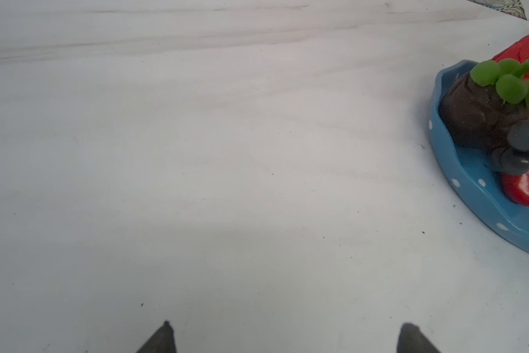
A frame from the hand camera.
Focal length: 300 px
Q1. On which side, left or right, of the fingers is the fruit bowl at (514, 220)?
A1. right

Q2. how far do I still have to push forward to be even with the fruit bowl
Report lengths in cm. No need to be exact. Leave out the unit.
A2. 13

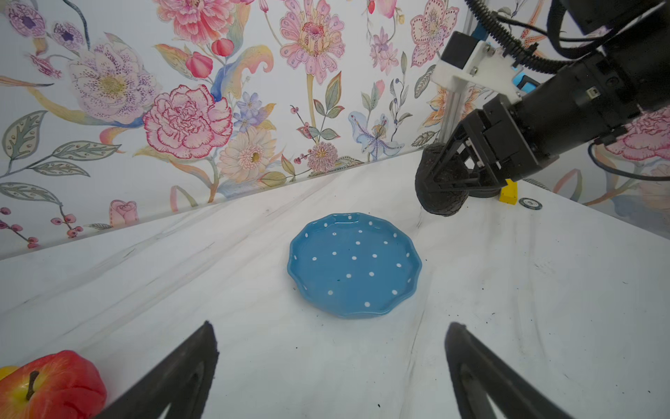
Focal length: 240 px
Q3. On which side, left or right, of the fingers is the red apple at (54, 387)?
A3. left

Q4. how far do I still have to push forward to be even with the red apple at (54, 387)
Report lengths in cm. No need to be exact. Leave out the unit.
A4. 4

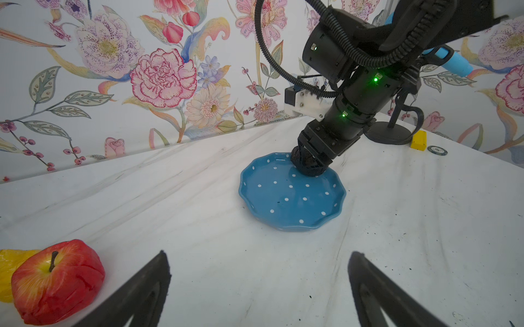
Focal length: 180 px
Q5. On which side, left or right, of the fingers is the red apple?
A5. left

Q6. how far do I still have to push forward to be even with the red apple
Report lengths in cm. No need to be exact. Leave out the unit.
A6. 5

